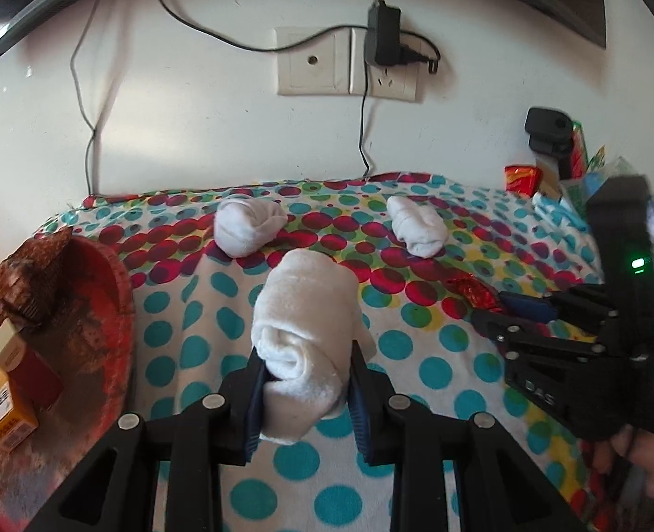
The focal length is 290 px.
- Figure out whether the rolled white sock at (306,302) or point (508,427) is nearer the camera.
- The rolled white sock at (306,302)
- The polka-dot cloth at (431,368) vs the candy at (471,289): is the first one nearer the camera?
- Yes
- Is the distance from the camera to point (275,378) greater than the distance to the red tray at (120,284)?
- No
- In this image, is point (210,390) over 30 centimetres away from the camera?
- No
